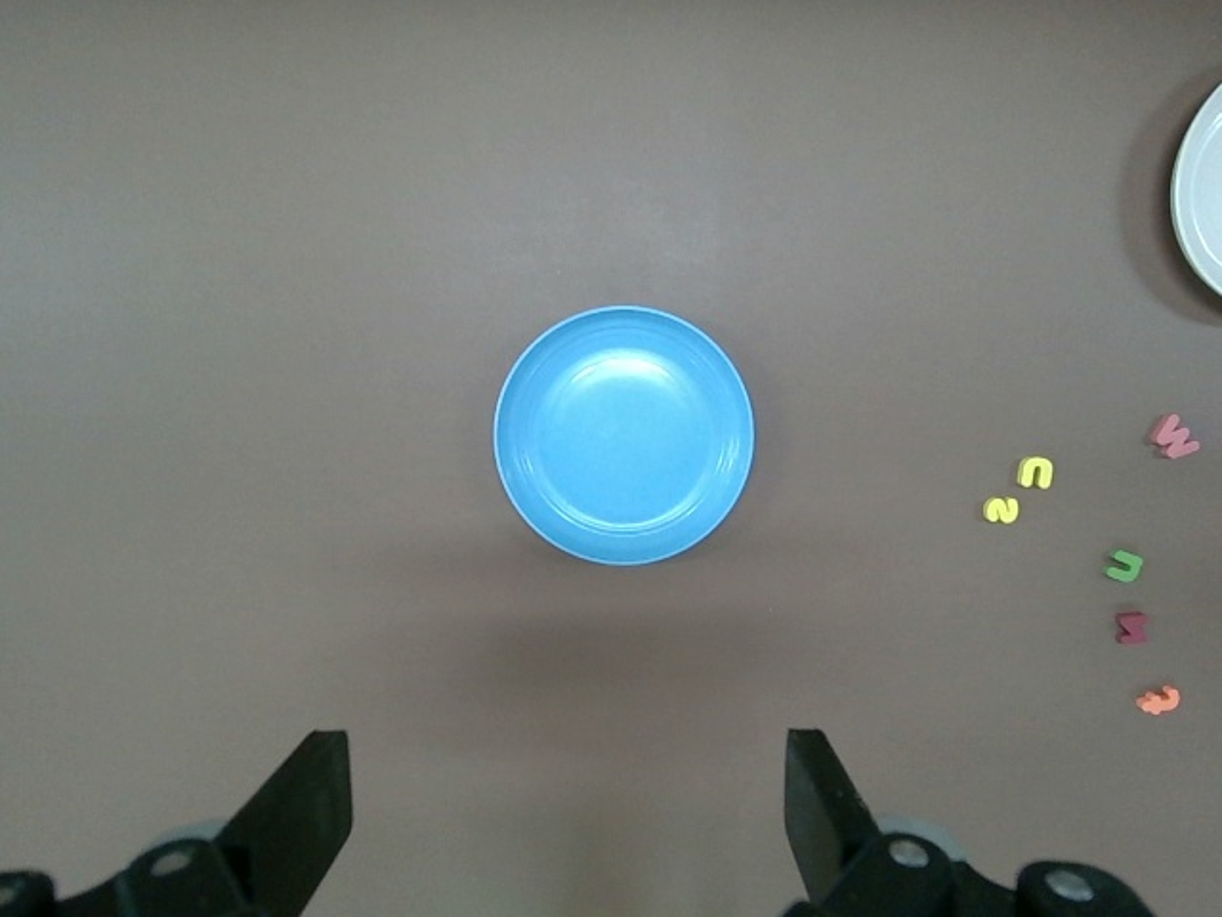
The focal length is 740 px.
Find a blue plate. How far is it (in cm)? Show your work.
Position in the image: (621, 430)
Edges: (495, 435), (753, 435)
Apparent size = 753 - 495 = 258 px
True size ~ 19.6 cm
Depth = focal length * true size / apparent size = 740 * 19.6 / 258 = 56.2 cm
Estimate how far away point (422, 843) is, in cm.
63.3
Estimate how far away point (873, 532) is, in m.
0.596
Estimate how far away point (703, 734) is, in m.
0.618
